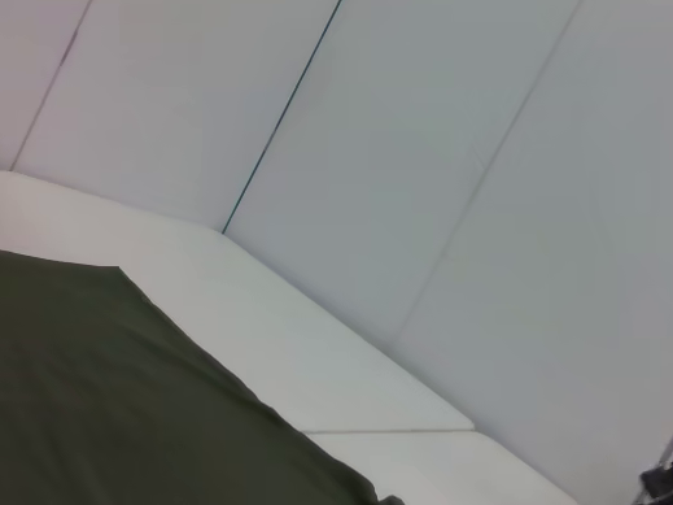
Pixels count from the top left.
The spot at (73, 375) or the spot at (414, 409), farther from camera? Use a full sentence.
Between the spot at (73, 375) and the spot at (414, 409), the greater distance from the camera belongs to the spot at (414, 409).

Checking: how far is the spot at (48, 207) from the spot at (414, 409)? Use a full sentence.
The distance of the spot at (48, 207) from the spot at (414, 409) is about 19.6 inches.

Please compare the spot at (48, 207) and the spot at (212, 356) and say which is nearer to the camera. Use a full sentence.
When the spot at (48, 207) and the spot at (212, 356) are compared by distance to the camera, the closer is the spot at (212, 356).

